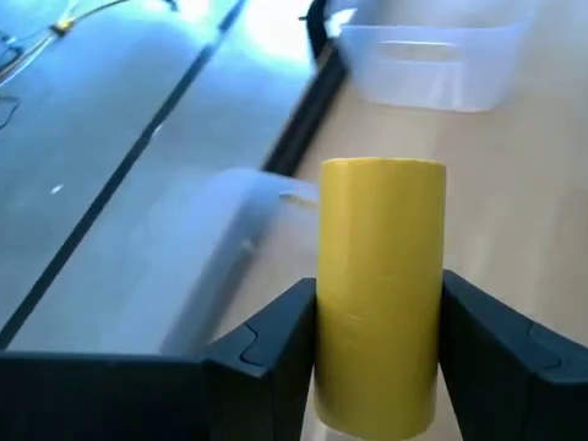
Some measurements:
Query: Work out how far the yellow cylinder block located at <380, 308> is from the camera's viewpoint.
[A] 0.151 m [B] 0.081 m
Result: [B] 0.081 m
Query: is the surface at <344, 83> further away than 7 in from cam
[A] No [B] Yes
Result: [B] Yes
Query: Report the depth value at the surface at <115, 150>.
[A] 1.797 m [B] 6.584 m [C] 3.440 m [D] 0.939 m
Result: [A] 1.797 m
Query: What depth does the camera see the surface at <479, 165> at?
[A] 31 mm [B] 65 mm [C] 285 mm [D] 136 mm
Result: [C] 285 mm
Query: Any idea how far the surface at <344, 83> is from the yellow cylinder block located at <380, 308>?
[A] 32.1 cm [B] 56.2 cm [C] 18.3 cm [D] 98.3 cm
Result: [A] 32.1 cm
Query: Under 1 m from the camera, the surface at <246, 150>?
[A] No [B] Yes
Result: [A] No
